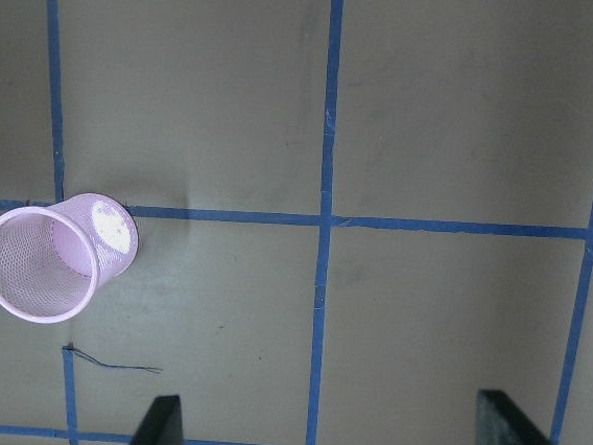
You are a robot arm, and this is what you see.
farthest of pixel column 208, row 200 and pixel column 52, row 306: pixel column 208, row 200
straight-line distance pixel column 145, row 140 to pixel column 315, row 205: 16.4 cm
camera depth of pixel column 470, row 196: 43.3 cm
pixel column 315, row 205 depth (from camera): 44.1 cm
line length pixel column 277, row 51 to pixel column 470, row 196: 21.1 cm
